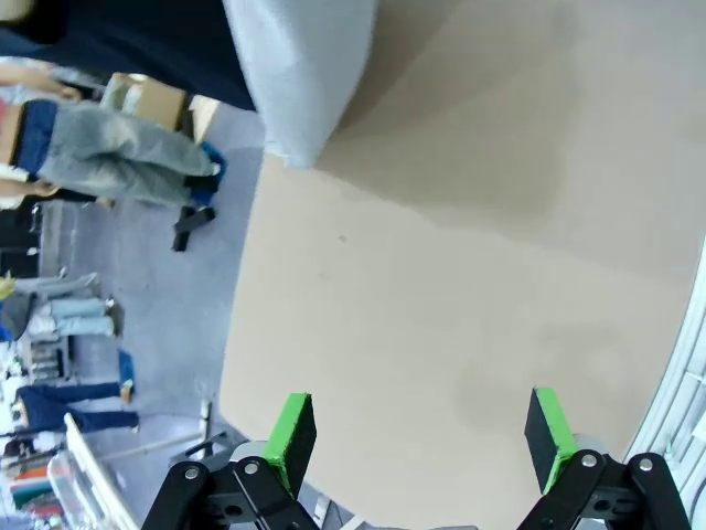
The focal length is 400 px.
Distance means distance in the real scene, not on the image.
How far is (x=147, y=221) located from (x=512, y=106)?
9.027 feet

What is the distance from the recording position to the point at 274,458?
100 millimetres

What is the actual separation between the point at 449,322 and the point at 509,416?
12.3 cm

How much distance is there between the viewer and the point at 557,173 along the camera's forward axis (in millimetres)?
353

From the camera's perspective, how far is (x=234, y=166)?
78.98 inches

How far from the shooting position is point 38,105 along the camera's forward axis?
1442mm

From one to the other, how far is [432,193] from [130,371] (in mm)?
3139

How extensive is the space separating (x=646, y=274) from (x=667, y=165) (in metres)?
0.108

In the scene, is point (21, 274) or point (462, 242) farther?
point (21, 274)

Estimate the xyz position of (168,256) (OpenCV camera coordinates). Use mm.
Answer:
(-1186, -88, 2384)

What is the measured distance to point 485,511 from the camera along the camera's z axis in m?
0.395

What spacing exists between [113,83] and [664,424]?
333.1 cm

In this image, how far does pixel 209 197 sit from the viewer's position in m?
2.113

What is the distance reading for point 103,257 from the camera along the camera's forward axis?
3.120 meters

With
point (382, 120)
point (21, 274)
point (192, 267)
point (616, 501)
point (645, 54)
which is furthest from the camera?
point (21, 274)

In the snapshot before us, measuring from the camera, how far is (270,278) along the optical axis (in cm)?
58.1

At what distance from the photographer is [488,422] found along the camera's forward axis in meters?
0.398

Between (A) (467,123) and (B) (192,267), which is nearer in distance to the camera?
(A) (467,123)

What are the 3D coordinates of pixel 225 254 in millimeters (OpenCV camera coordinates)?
(-668, -84, 2029)

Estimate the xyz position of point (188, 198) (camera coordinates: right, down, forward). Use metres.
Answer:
(-0.919, -0.404, 2.080)

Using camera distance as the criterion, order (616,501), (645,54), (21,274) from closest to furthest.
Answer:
(616,501)
(645,54)
(21,274)

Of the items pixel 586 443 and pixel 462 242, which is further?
pixel 462 242

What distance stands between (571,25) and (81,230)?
4.529 meters
